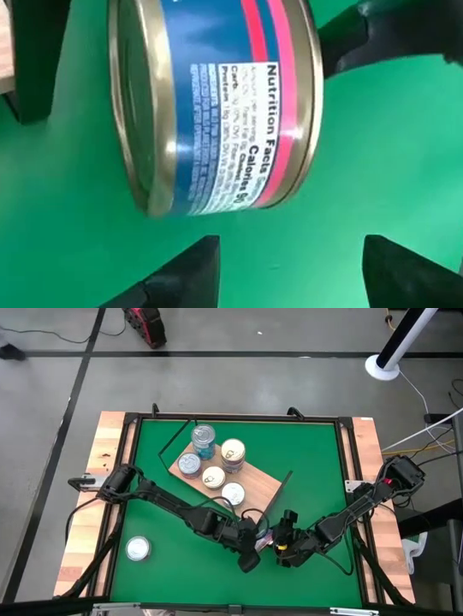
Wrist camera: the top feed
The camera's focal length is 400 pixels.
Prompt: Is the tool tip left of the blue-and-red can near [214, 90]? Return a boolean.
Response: false

